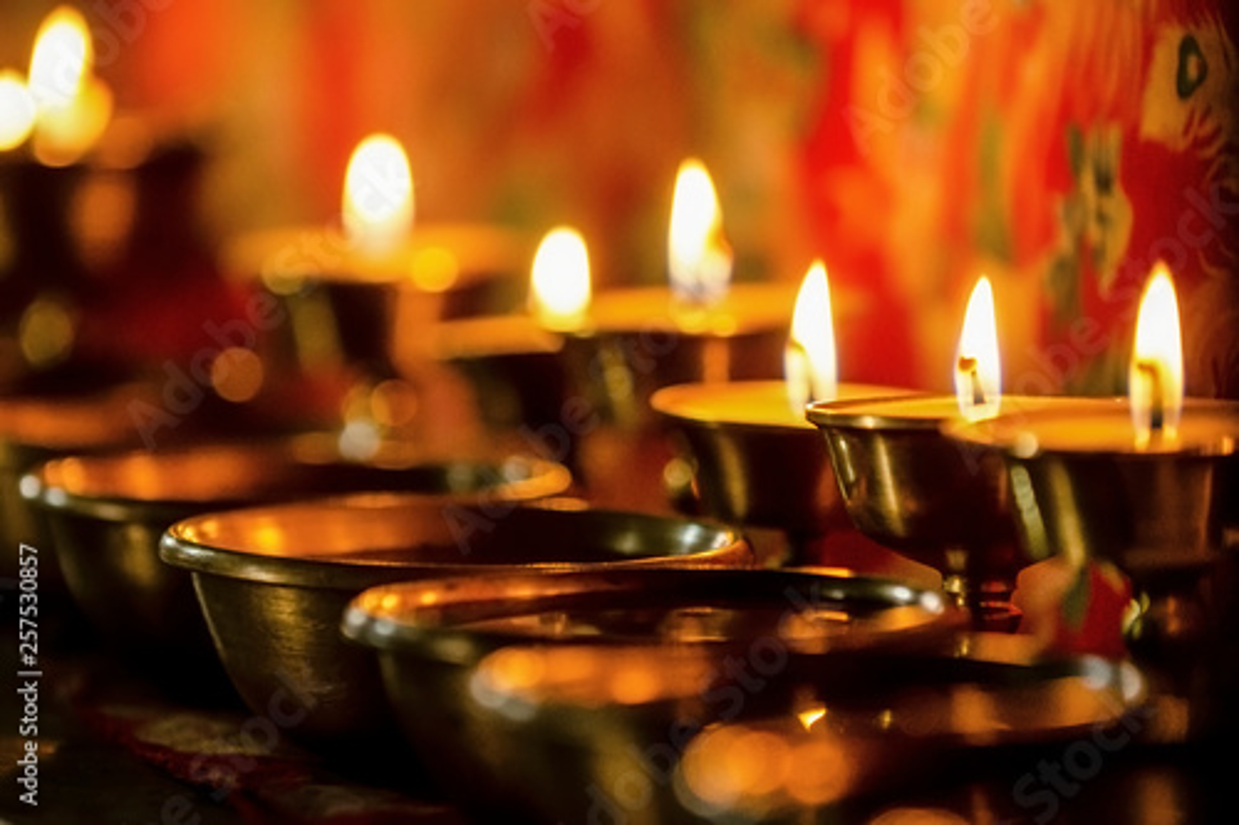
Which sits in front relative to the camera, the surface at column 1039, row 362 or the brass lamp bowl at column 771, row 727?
The nearer one is the brass lamp bowl at column 771, row 727.
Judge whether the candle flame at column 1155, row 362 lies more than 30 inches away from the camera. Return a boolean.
False
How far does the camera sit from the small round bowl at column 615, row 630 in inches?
Roughly 21.9 inches.
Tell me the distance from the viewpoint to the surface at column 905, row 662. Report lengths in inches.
Approximately 20.6 inches.
